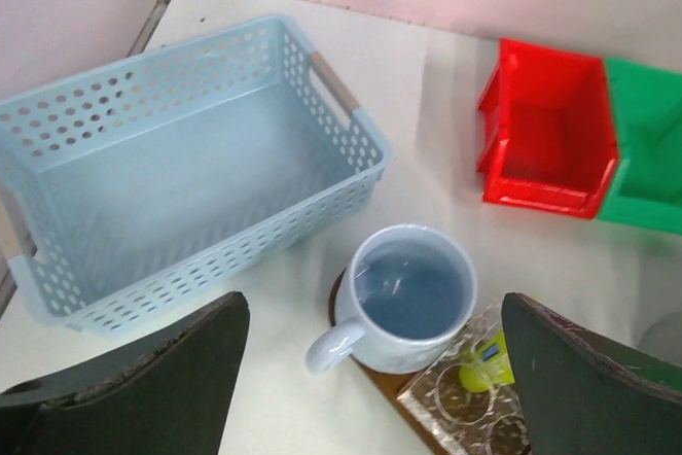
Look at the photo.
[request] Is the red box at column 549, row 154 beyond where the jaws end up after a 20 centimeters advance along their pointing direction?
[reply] yes
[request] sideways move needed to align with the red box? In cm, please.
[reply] right 20 centimeters
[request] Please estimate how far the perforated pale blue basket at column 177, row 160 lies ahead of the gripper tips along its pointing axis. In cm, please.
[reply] approximately 28 centimeters
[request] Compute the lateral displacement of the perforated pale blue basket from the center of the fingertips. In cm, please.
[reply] left 20 centimeters
